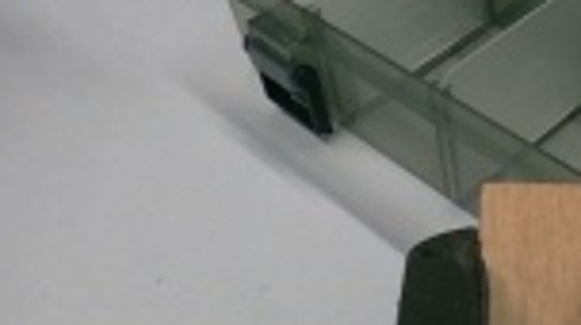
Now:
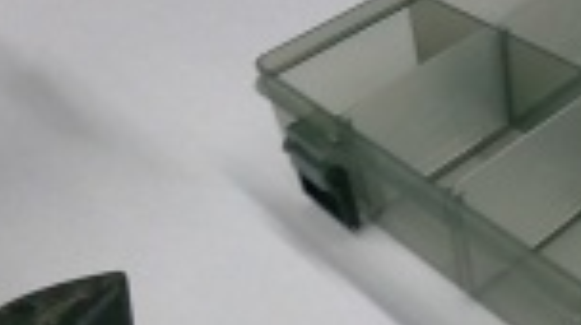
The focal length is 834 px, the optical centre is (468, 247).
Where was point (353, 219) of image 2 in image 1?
[323, 126]
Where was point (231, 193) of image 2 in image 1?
[184, 101]
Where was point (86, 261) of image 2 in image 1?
[24, 179]
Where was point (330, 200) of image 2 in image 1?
[298, 104]
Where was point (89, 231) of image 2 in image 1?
[27, 146]
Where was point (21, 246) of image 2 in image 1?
out of view
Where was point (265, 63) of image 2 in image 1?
out of view
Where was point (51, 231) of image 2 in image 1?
out of view
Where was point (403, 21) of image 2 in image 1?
out of view
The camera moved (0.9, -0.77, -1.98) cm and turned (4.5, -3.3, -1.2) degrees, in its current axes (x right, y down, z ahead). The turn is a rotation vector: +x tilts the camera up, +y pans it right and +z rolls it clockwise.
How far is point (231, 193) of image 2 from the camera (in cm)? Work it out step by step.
Same point in image 1: (184, 101)
Lens distortion: small
Without the rotation = (184, 101) rotated by (-4.5, 3.3, 1.2) degrees = (242, 164)
Shift in y = 164 − 193 = -29 px
Pixels from centre = 164 − 247 = -83 px
Depth = (focal length × move down − pixels from centre × move ahead) / shift = (834 × (-0.77) − (-83) × (-1.98)) / (-29) = (-642.18 − 164.34) / (-29) = -806.52 / (-29) = 27.8 cm
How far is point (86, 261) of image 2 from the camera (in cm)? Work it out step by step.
Same point in image 1: (24, 179)
Lens distortion: small
Without the rotation = (24, 179) rotated by (-4.5, 3.3, 1.2) degrees = (86, 237)
Shift in y = 237 − 261 = -24 px
Pixels from centre = 237 − 247 = -10 px
Depth = (focal length × move down − pixels from centre × move ahead) / shift = (834 × (-0.77) − (-10) × (-1.98)) / (-24) = (-642.18 − 19.8) / (-24) = -661.98 / (-24) = 27.6 cm
